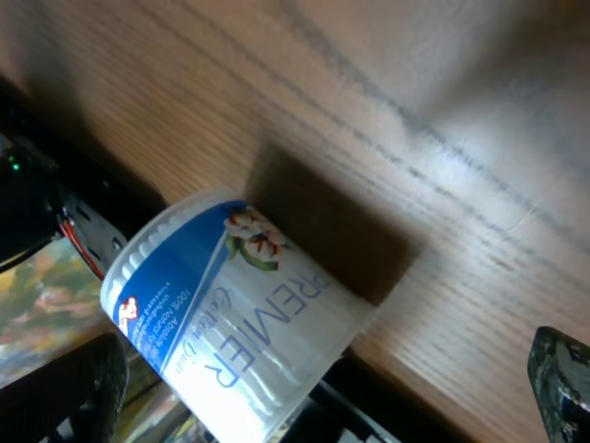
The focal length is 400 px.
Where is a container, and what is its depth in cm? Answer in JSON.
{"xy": [241, 320], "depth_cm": 13.3}
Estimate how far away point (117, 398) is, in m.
0.092
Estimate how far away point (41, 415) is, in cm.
6.8
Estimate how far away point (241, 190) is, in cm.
19.3
